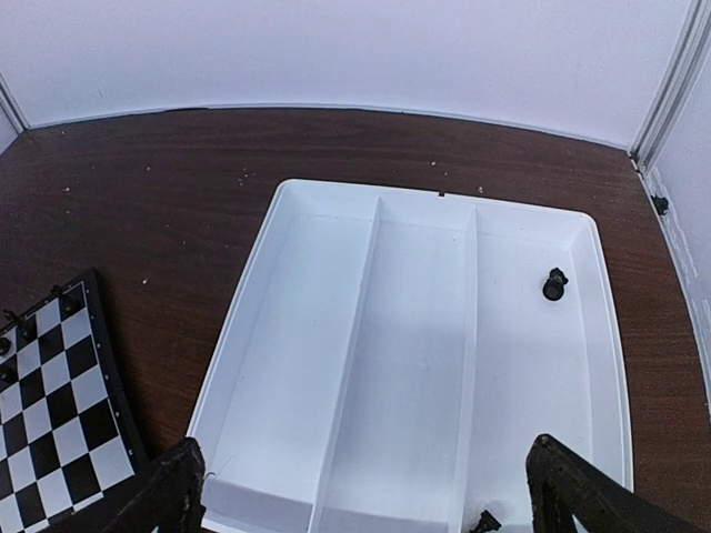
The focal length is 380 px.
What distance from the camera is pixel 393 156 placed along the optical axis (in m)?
0.393

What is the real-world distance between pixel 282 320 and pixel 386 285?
84 millimetres

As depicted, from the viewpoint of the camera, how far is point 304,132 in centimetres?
42.6

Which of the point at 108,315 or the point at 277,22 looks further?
the point at 277,22

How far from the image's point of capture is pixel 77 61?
0.453 meters

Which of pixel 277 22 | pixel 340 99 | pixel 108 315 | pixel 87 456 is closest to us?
pixel 87 456

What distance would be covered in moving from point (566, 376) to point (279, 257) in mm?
247

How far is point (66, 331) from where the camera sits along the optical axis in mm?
258

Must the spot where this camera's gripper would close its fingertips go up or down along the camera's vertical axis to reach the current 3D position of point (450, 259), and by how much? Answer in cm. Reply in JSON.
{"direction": "up", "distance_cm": 5.8}

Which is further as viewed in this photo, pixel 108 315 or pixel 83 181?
pixel 83 181

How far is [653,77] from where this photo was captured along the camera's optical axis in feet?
1.128

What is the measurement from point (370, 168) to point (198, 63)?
31.5 cm

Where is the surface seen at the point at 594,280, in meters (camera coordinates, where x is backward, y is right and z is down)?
(-0.256, 0.183, 0.013)

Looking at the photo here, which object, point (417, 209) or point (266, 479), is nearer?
point (266, 479)

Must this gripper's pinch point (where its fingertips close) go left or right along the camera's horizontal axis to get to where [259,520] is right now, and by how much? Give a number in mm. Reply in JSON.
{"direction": "left", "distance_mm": 65}

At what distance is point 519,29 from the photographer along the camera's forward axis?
35.5 cm

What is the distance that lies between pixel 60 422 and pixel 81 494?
0.203ft

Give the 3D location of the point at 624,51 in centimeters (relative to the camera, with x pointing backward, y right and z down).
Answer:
(-33.3, 32.5, -26.1)

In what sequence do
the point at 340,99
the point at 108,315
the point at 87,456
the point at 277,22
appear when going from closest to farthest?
the point at 87,456, the point at 108,315, the point at 277,22, the point at 340,99

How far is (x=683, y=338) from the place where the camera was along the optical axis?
25.0 centimetres

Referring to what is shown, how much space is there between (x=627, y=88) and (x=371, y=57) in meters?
0.340

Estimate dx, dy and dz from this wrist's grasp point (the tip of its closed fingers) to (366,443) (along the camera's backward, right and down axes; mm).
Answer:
(-131, 2, 61)

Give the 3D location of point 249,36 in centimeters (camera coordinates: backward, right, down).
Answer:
(-41.7, -14.6, -29.8)

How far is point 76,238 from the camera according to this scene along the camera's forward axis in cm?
34.4

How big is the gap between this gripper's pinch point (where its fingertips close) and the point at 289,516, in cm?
15.1

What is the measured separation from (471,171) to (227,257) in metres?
0.258

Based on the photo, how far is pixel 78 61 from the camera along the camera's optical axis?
1.484 feet
